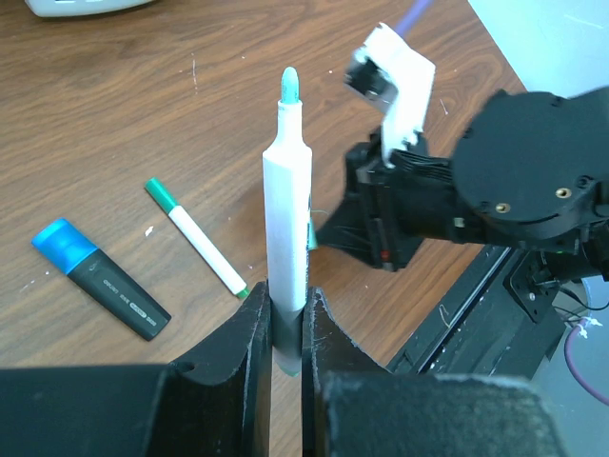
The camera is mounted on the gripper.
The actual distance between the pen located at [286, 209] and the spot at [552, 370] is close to 50.7 cm.
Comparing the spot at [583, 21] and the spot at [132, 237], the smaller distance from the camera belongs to the spot at [132, 237].
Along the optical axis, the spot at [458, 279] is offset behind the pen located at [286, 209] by 34.3 cm.
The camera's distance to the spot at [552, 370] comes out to 45.7 cm.
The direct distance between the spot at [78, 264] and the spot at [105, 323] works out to 4.7 cm.
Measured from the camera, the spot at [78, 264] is 25.2 cm away.
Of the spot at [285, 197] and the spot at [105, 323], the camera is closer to the spot at [285, 197].
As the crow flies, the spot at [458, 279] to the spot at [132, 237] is 35.2 cm.
